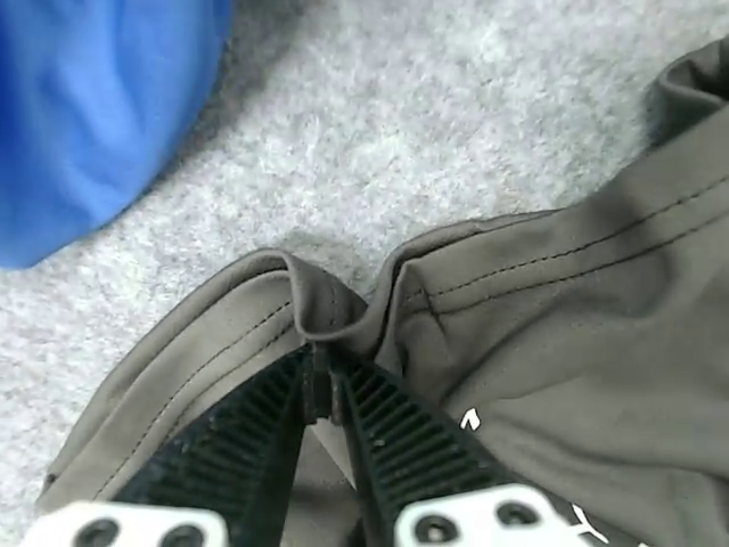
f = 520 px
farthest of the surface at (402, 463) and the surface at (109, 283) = surface at (109, 283)
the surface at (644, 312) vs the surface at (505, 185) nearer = surface at (644, 312)
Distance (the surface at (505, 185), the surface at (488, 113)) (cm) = 1.9
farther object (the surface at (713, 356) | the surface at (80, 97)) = surface at (713, 356)
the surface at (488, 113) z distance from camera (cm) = 12.7
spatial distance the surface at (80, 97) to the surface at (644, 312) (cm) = 12.8
